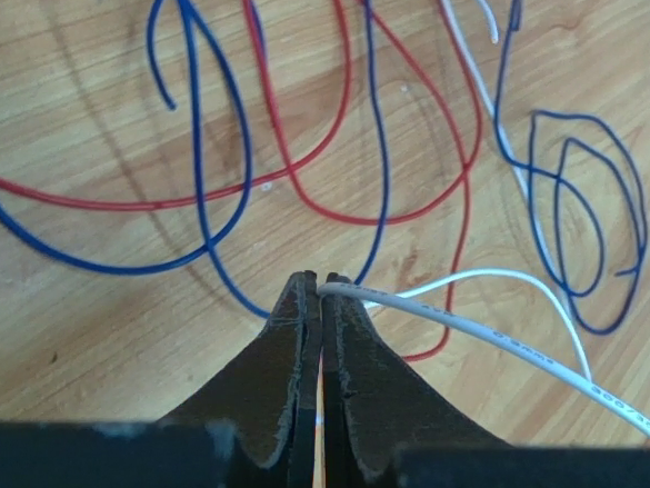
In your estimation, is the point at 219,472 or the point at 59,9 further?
the point at 59,9

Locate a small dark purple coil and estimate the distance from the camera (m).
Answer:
(589, 217), 0.313 m

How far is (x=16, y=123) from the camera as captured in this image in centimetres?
15.7

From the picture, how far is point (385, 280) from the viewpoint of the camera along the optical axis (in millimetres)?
228

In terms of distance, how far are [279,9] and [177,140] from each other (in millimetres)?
55

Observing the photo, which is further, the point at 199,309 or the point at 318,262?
the point at 318,262

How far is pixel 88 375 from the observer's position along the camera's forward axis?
16.3cm

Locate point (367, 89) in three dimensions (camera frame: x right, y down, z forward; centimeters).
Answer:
(1.3, -5.0, 22.9)

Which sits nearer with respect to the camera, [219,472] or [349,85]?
[219,472]

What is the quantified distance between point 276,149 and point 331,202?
0.080 feet

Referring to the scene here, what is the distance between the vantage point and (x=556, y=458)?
0.033 metres

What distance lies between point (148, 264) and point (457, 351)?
0.118 m

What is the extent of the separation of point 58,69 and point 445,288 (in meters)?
0.142

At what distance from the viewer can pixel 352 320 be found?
11.4 centimetres

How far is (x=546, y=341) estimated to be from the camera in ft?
0.926

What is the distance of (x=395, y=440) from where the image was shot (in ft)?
0.234

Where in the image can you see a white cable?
(472, 274)

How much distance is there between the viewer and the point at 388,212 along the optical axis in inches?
9.09

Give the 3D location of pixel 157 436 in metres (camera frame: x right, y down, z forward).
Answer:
(-0.008, 0.009, 0.033)
